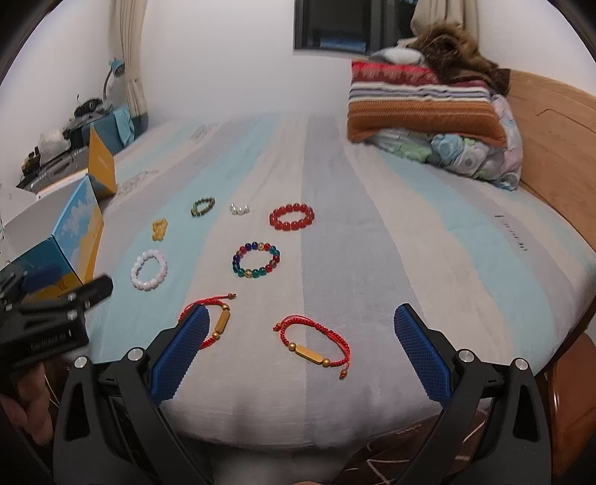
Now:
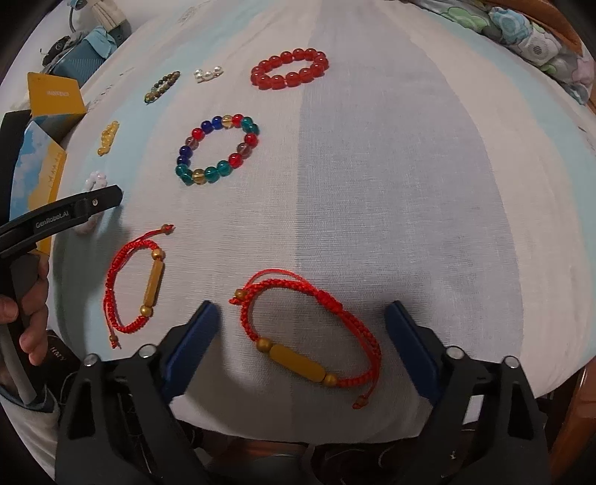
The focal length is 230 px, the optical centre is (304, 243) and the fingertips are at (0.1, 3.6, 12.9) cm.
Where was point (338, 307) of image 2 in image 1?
[327, 330]
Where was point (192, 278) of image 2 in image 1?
[248, 320]
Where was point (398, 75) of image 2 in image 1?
[352, 223]
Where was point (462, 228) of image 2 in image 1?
[384, 297]
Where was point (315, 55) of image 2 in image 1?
[307, 209]
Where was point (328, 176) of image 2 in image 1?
[316, 277]
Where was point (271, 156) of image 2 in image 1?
[287, 267]
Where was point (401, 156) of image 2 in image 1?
[351, 267]
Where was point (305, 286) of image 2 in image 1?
[310, 322]
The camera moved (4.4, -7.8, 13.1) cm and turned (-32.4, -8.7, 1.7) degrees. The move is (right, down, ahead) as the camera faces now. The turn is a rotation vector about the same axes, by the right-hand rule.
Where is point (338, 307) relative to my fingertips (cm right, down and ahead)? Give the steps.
In image 1: (327, 330)
Lens distortion: small
Without the rotation = (327, 330) rotated by (32.4, 8.7, -1.7) degrees = (363, 194)
Parallax in y = 194 − 307 = -113 px
Pixels from centre = 194 − 243 = -49 px
Depth = (focal length × move down − pixels from centre × move ahead) ÷ parallax = (230 × (-7.8) − (-49) × 13.1) ÷ (-113) = (-1794 − (-641.9)) ÷ (-113) = -1152.1 ÷ (-113) = 10.2 cm
Right of the camera = (x − centre x) × depth ÷ focal length = (338 − 304) × 10.2 ÷ 230 = 1.5 cm
Down from the camera = (y − centre y) × depth ÷ focal length = (307 − 243) × 10.2 ÷ 230 = 2.8 cm
Offset = (right, down, depth) − fingertips = (1.5, 2.8, 10.2) − (0.1, 3.6, 12.9) = (1.4, -0.8, -2.7) cm
Between the fingers? maybe
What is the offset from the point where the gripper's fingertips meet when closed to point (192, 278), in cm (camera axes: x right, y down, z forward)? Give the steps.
In image 1: (248, 320)
Lens distortion: small
Without the rotation = (248, 320) rotated by (32.4, 8.7, -1.7) degrees = (286, 187)
Parallax in x = 286 − 192 = 94 px
Pixels from centre = 286 − 304 = -18 px
Depth = (focal length × move right − pixels from centre × move ahead) ÷ parallax = (230 × 4.4 − (-18) × 13.1) ÷ 94 = (1012 − (-235.8)) ÷ 94 = 1247.8 ÷ 94 = 13.3 cm
Right of the camera ≈ -7.2 cm
Down from the camera ≈ 2.2 cm
Offset = (right, down, depth) − fingertips = (-7.2, 2.2, 13.3) − (0.1, 3.6, 12.9) = (-7.3, -1.4, 0.4) cm
Between the fingers? no
